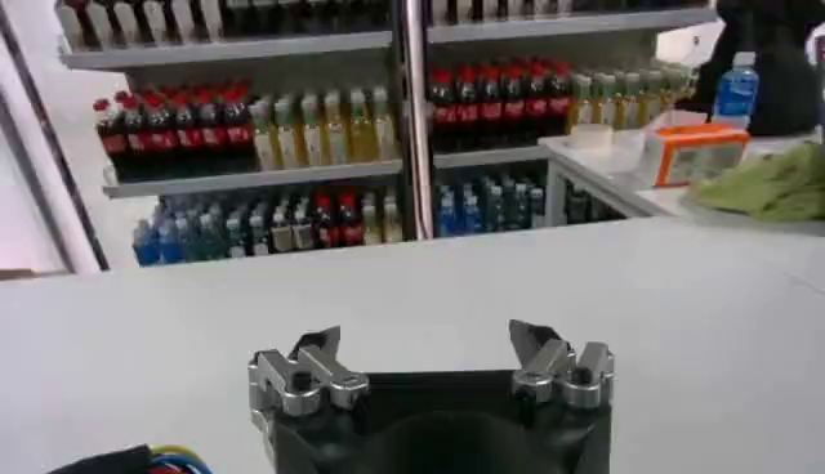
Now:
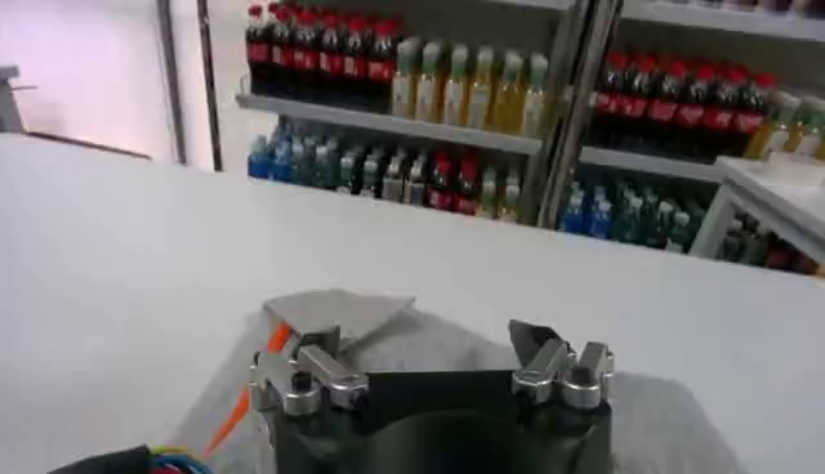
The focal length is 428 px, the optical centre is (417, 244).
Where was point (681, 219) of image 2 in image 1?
[536, 194]
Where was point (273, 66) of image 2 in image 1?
[134, 152]
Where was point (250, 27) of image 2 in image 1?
[100, 121]
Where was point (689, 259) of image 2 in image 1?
[487, 235]
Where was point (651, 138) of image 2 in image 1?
[491, 134]
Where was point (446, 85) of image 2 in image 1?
[304, 132]
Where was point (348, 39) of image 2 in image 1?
[201, 111]
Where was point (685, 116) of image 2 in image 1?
[510, 111]
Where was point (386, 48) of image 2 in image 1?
[239, 112]
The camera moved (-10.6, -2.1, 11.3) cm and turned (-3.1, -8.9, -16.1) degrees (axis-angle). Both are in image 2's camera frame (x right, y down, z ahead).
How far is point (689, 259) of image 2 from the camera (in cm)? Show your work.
Match in image 1: (487, 235)
Lens distortion: small
Without the rotation = (487, 235) rotated by (3.1, 8.9, 16.1) degrees = (560, 241)
Shift in x = 560 − 689 = -129 px
Pixels from centre = 560 − 417 = 143 px
Depth = (focal length × move right − pixels from centre × move ahead) / shift = (428 × (-10.6) − 143 × 11.3) / (-129) = (-4536.8 − 1615.9) / (-129) = -6152.7 / (-129) = 47.7 cm
